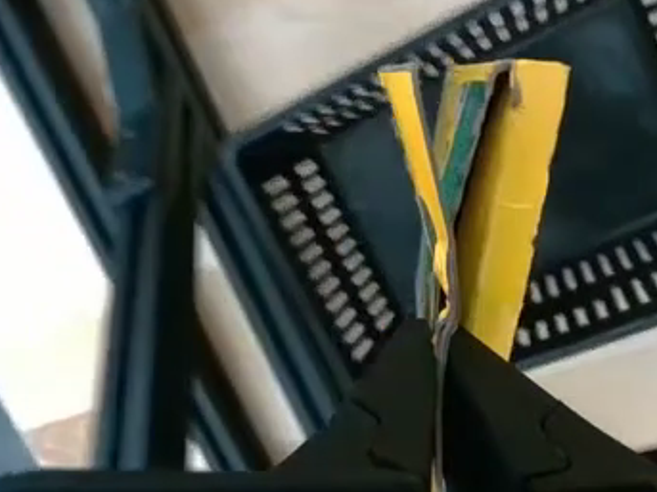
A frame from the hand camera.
- Check whether the distance from the camera to the surface at column 35, row 98 is below 0.1 m.
1: Yes 2: No
- 2
- Guess how far the surface at column 207, row 448 is from the lens.
1: 0.175 m 2: 0.337 m 3: 0.650 m 4: 1.252 m
- 2
- Let me know whether the surface at column 181, row 173 is farther from the camera than 0.1 m.
1: No 2: Yes
- 2
